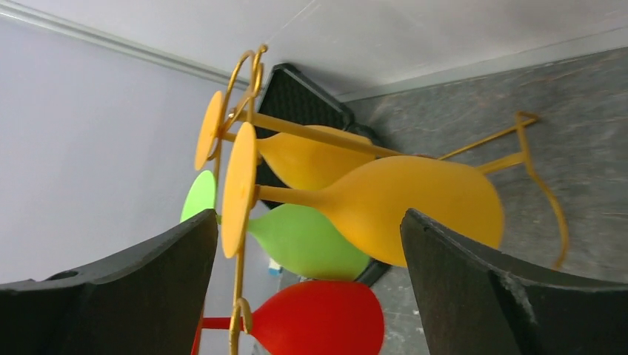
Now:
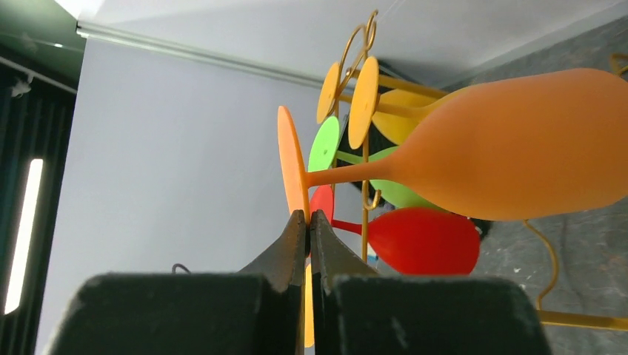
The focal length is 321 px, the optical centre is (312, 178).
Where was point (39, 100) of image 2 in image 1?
out of view
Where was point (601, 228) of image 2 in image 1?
hidden
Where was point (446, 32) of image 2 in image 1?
[360, 48]
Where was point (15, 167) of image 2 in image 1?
out of view
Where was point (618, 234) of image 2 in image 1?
hidden
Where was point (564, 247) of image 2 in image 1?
hidden
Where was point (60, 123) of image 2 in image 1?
out of view
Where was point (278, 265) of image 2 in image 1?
on the gripper
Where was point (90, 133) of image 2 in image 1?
out of view
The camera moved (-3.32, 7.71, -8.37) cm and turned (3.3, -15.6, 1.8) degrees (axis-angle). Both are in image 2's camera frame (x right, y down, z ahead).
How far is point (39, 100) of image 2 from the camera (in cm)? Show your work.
In image 1: out of view, so can't triangulate
Depth ≈ 244.5 cm
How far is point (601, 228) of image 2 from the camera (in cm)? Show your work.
In image 1: hidden, so can't triangulate
Depth ≈ 38.0 cm
